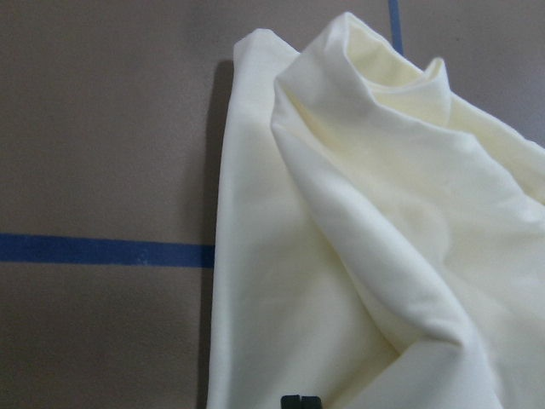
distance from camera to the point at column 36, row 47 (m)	0.16
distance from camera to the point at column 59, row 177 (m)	0.15
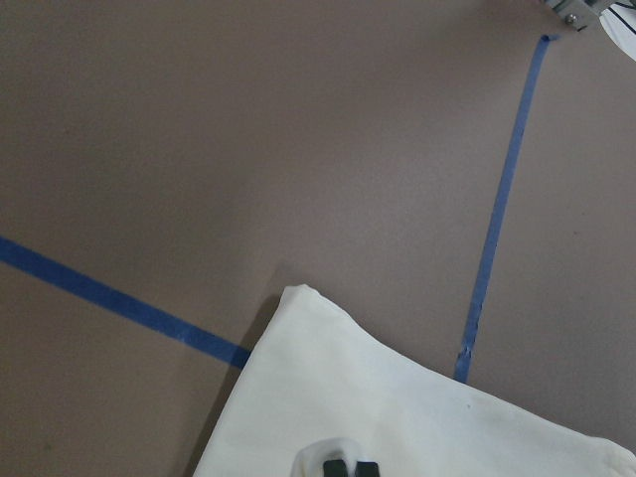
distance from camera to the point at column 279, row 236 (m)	0.27
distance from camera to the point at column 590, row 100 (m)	0.41
